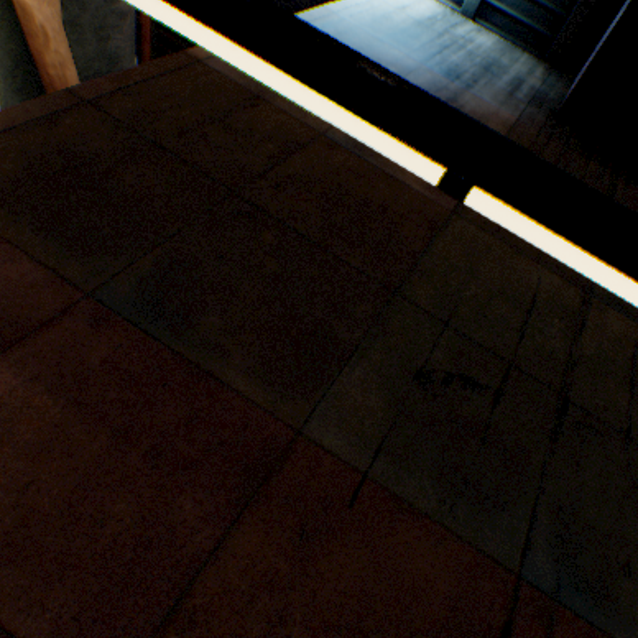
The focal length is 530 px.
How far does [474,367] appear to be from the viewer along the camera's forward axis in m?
3.83

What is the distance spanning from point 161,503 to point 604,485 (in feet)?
9.35

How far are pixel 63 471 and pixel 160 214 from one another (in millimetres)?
1993

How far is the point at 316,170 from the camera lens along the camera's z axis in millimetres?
4896

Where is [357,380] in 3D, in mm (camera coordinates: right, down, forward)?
(266, 409, 3450)

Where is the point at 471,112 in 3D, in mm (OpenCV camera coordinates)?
(2013, -2697, 6809)

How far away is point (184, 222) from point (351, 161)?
196 cm

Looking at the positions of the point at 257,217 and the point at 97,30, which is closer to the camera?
the point at 257,217

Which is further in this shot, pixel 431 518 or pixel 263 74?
pixel 431 518

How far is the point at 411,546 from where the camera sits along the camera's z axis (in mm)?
2819

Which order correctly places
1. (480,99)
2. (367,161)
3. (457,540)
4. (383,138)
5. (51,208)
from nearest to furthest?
(383,138), (457,540), (51,208), (367,161), (480,99)

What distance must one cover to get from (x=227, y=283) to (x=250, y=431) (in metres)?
1.14

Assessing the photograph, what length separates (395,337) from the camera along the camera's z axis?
3.80 m

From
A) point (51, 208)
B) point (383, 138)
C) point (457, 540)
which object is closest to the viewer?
point (383, 138)

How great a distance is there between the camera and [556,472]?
341cm

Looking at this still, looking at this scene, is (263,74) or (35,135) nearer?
(263,74)

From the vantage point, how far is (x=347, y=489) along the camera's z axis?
2.94 meters

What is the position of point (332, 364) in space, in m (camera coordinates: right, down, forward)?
(0.10, 0.30, 3.48)

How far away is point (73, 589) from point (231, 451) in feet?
3.05

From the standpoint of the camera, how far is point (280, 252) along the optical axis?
4.04 m

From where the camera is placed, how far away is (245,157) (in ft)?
15.4

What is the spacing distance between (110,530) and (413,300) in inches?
103

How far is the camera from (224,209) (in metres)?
4.17
